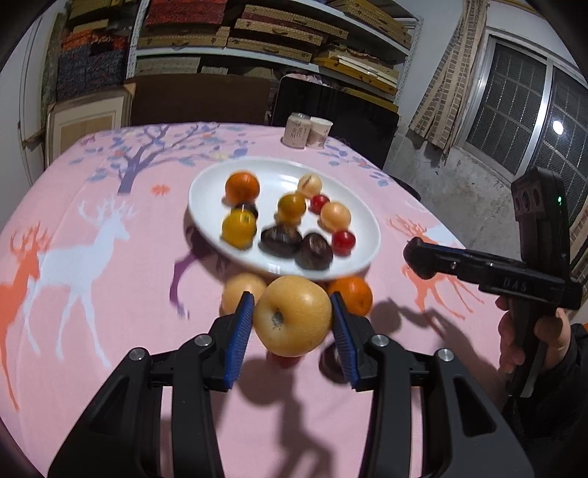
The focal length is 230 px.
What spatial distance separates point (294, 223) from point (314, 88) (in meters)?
1.265

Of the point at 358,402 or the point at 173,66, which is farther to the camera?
the point at 173,66

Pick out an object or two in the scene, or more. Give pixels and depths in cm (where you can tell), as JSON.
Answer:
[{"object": "yellow pear", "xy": [293, 317], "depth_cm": 10.0}, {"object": "dark barred window", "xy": [532, 121]}, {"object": "white oval plate", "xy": [362, 253], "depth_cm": 26.9}, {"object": "pink tablecloth", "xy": [110, 294], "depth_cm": 15.8}, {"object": "orange", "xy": [352, 294], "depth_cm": 18.9}]

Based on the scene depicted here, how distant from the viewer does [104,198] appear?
244 mm

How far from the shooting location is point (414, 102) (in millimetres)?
1362

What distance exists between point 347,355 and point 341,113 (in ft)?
5.155

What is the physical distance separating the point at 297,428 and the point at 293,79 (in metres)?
1.452

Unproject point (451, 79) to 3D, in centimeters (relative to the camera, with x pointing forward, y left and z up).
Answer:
(91.7, -107.7, 109.1)

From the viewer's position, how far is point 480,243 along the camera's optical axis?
1081mm

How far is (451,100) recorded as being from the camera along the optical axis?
969 millimetres

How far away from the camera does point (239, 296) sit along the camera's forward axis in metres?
0.171

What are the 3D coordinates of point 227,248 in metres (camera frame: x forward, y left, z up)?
(0.196, 0.056, -0.005)

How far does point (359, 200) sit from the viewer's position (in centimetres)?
34.8

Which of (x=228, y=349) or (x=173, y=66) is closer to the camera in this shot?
(x=228, y=349)

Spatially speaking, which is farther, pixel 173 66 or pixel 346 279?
pixel 173 66

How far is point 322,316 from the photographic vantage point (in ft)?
0.334

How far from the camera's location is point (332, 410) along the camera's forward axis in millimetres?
141

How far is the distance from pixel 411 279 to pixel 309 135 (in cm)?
48.1
